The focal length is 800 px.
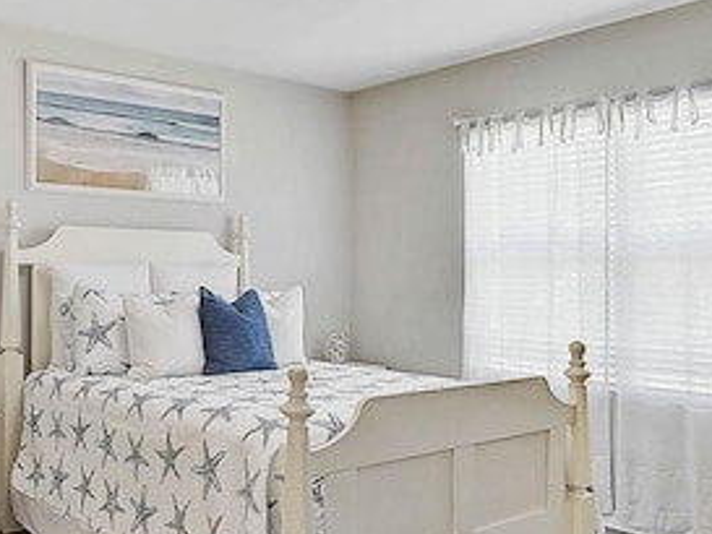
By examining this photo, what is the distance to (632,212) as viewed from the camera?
3992 mm

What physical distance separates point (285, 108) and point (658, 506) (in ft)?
9.60

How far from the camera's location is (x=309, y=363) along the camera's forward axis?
4.21 meters

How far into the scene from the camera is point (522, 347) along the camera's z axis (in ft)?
14.4

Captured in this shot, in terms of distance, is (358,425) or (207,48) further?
(207,48)

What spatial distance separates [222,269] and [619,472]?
218 centimetres

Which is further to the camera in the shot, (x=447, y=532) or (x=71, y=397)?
(x=71, y=397)

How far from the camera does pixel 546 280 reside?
14.1 feet

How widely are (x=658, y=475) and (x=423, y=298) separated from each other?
1.59 meters

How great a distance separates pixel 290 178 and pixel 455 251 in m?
1.09

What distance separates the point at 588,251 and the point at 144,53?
97.8 inches

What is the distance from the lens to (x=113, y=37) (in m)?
3.93

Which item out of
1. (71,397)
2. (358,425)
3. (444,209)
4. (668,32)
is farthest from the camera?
(444,209)

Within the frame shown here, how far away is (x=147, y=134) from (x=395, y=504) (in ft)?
8.47

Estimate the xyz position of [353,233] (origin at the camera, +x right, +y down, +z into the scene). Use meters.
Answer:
(-0.04, -0.22, 5.29)

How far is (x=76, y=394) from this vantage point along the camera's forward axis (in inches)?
123

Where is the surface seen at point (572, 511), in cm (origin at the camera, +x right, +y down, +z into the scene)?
(78, 91, 311)

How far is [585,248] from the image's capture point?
414 cm

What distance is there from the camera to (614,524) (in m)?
3.98

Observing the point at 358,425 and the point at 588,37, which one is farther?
the point at 588,37

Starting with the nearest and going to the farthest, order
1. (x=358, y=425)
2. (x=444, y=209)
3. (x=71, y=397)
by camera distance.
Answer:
(x=358, y=425) → (x=71, y=397) → (x=444, y=209)

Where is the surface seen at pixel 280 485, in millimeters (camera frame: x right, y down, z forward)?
(-221, 616, 2225)

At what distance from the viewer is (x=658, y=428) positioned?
152 inches
